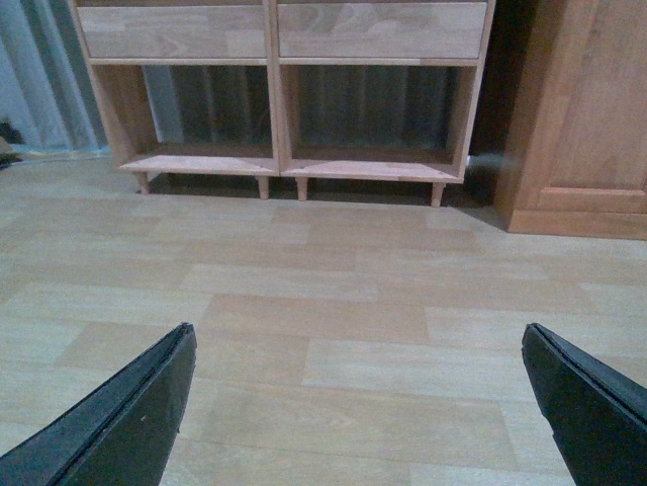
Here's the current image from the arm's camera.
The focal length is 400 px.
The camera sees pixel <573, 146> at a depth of 106.5 centimeters.
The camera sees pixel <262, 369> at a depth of 75.7 centimeters.
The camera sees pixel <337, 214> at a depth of 125.2 centimeters.
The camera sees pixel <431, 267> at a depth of 102.0 centimeters.
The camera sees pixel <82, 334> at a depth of 82.5 centimeters.
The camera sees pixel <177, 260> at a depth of 104.4 centimeters.
